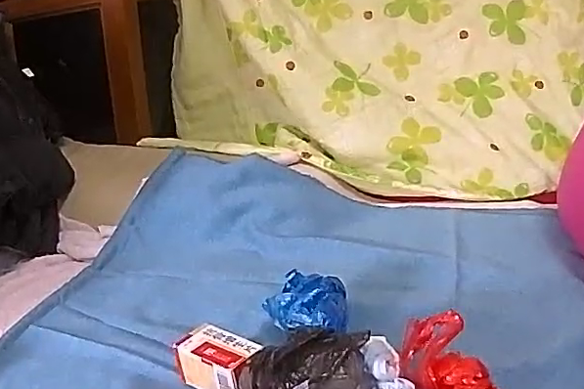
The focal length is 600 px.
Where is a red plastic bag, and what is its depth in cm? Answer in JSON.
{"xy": [457, 371], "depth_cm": 50.1}
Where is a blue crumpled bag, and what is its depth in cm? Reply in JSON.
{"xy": [307, 300], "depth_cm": 61.9}
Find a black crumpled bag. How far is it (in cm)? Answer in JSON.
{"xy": [310, 368], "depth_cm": 47.8}
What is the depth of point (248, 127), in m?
1.32
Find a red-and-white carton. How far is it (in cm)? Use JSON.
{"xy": [217, 359], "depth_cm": 55.3}
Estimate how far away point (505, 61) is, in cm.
112.2
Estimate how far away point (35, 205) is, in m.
0.89
